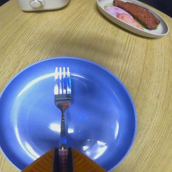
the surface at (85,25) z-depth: 0.238 meters
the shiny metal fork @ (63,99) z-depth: 0.163 meters
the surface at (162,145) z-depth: 0.175 meters
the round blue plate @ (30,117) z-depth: 0.161 meters
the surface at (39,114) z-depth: 0.164 meters
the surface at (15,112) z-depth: 0.159 meters
